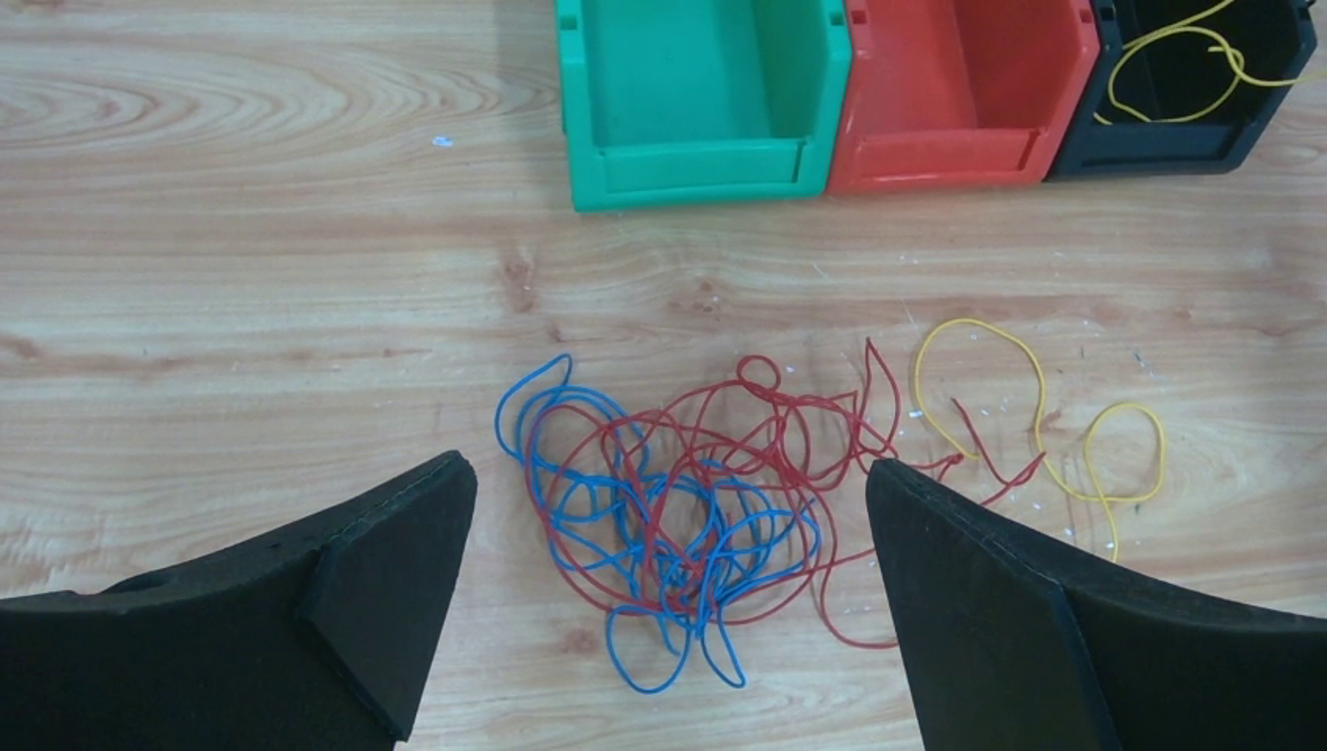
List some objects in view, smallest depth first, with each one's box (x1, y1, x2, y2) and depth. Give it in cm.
- blue string: [493, 354, 822, 695], 31.9 cm
- red string: [524, 340, 1042, 649], 32.7 cm
- green plastic bin: [556, 0, 853, 211], 34.9 cm
- red plastic bin: [826, 0, 1100, 194], 37.5 cm
- black plastic bin: [1048, 0, 1316, 180], 38.3 cm

